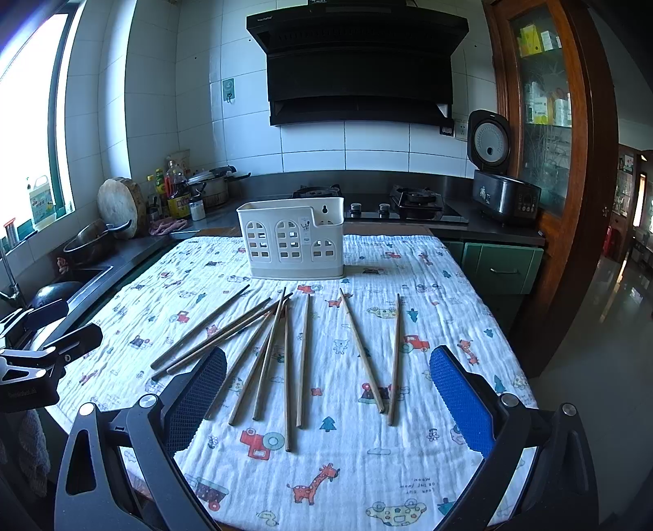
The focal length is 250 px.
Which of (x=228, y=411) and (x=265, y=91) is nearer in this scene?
(x=228, y=411)

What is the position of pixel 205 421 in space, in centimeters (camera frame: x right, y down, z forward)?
(-13.3, 15.7, 22.2)

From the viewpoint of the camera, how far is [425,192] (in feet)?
3.302

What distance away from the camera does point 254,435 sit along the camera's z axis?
21.2 centimetres

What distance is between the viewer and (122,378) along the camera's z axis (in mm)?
256

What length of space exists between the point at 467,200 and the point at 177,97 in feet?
5.839

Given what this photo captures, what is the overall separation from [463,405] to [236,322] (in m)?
0.352

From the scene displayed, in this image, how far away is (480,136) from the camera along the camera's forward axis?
0.862 metres

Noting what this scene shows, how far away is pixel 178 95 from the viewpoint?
100.6 cm

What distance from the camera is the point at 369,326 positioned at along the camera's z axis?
35.5 centimetres

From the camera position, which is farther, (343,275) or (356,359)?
(343,275)

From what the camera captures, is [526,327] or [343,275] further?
[526,327]

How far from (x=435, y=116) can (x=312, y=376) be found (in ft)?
4.072

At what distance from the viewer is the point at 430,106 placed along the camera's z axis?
0.933m

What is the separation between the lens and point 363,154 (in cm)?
115.0

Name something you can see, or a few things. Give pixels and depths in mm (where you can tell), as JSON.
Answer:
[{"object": "pot", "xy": [210, 188]}, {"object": "open rice cooker", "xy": [502, 192], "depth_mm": 761}, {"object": "chopping block", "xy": [121, 206], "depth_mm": 785}, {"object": "sink", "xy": [88, 276]}, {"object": "gas hob", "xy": [408, 202], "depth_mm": 958}]

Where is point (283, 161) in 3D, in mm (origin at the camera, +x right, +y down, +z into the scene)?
(-217, -609, 1209)

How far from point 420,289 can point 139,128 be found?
4.568ft
